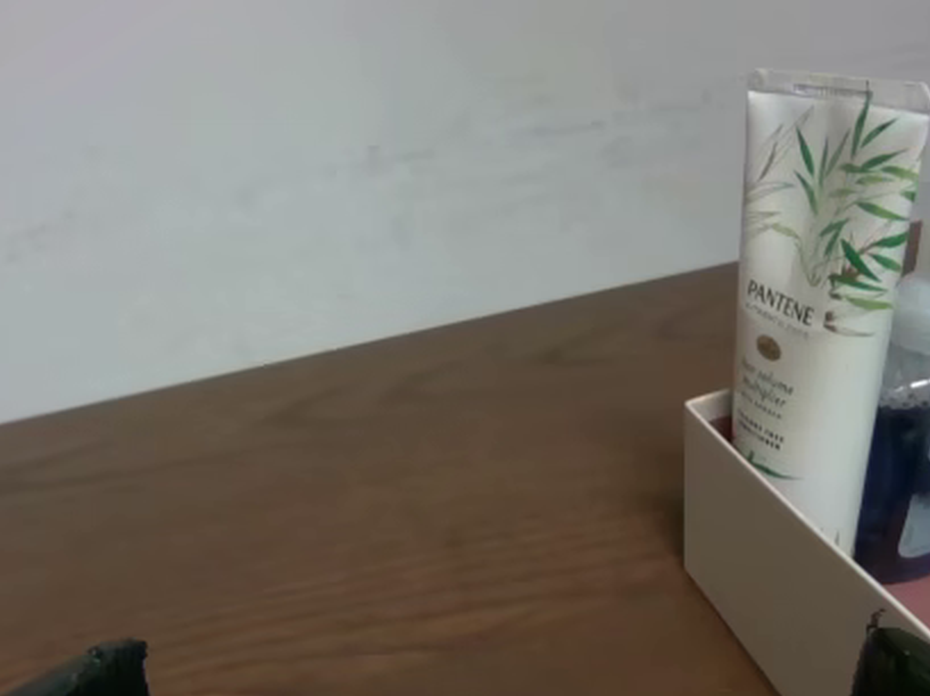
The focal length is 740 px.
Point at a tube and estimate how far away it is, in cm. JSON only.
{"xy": [833, 126], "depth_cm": 21.7}
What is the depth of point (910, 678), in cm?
8.3
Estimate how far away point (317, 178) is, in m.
0.552
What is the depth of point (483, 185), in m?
0.583
